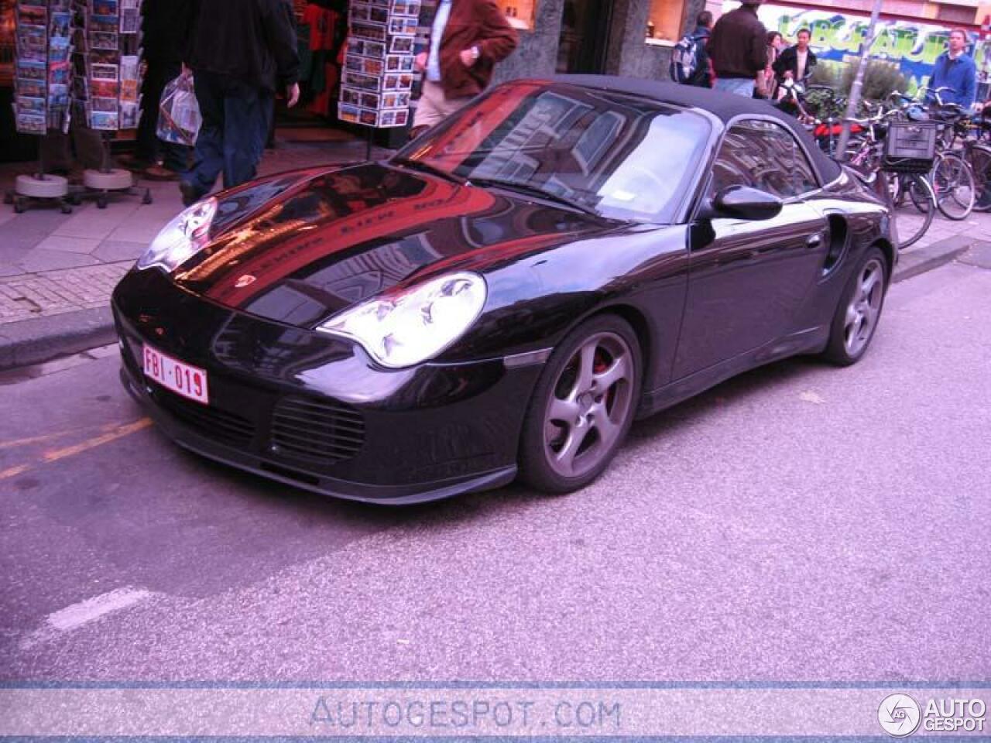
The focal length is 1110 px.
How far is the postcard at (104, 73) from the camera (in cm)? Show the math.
Endpoints: (86, 72), (118, 73)
Actual span ≈ 21.2 cm
Apparent span = sqrt((118 - 86)^2 + (73 - 72)^2) = 32 px
Distance from the camera = focal length * actual span / apparent span = 1110 * 21.2 / 32 = 735.4 cm
